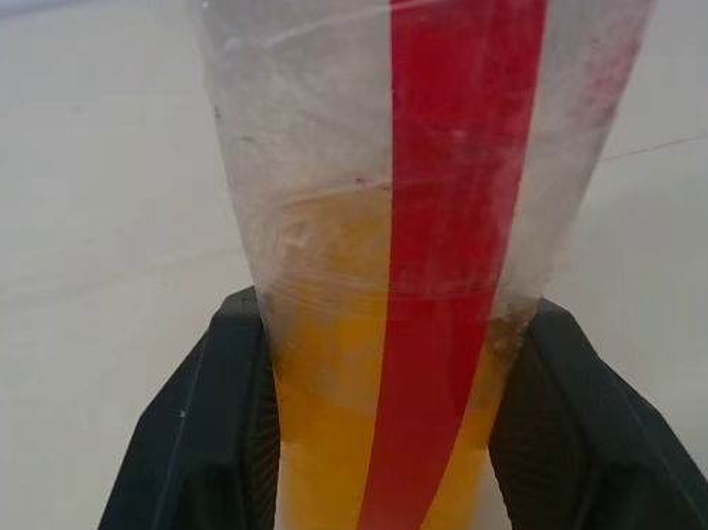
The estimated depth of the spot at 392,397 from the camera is 72mm.
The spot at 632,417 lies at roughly 66mm from the camera.
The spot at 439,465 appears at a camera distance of 81mm.
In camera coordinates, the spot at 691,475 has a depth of 65mm.
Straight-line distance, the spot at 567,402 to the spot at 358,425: 26mm.
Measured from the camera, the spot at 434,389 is 72mm away.
